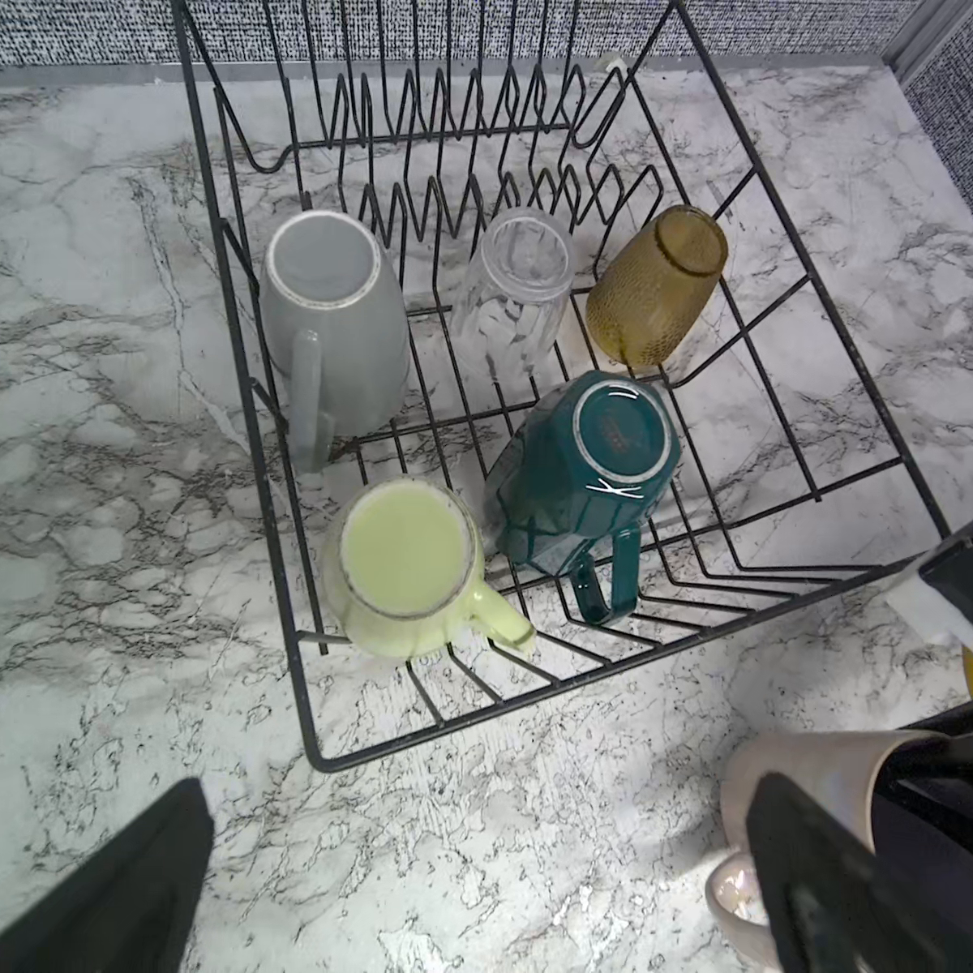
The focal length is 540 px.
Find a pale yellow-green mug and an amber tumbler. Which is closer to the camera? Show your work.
Pale yellow-green mug: at (405, 589), depth: about 20.1 cm
Amber tumbler: at (649, 298), depth: about 34.0 cm
Depths: 20.1 < 34.0
Closer: pale yellow-green mug
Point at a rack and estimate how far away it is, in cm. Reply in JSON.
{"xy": [389, 130], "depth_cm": 43.7}
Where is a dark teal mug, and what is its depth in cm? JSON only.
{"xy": [584, 468], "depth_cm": 23.8}
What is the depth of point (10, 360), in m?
0.337
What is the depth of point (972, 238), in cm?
53.4
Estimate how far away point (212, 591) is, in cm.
32.0
